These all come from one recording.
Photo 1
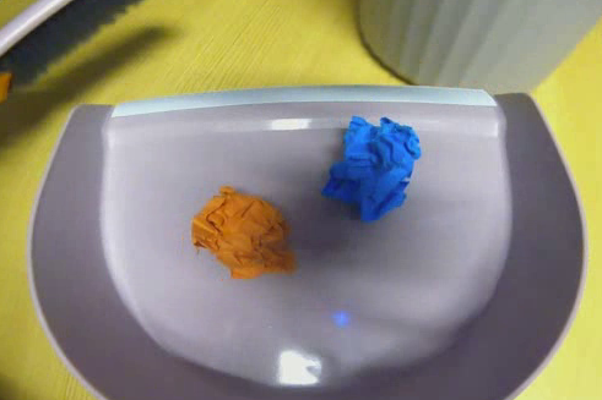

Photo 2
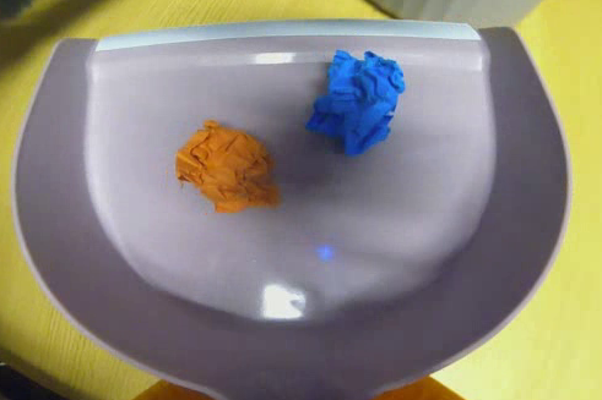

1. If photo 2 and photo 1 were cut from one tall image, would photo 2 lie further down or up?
Down.
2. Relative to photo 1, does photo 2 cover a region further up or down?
Down.
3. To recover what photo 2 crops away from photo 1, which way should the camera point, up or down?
Up.
